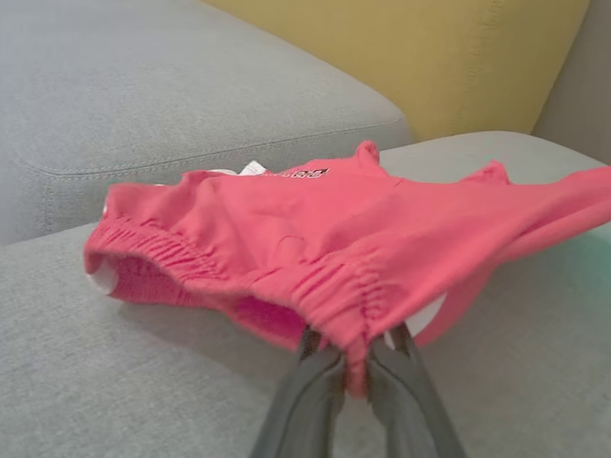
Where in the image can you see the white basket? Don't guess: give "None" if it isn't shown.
None
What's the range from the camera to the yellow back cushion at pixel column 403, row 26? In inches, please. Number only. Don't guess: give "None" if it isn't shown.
27.4
